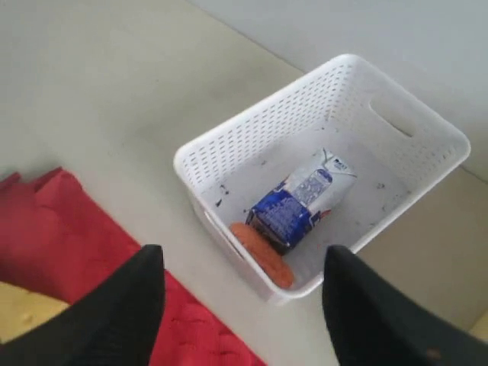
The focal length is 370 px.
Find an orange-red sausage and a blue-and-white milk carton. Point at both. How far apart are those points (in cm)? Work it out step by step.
Orange-red sausage: at (261, 255), depth ≈ 32.0 cm
Blue-and-white milk carton: at (296, 207), depth ≈ 31.8 cm
Offset across the image ≈ 5.1 cm
Depth offset = 32.0 - 31.8 = 0.2 cm
Straight-line distance = √(offset across the image² + depth offset²) = √(5.1² + 0.2²) = 5.1 cm
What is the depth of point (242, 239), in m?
0.323
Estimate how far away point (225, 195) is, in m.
0.374
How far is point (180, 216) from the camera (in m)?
0.365
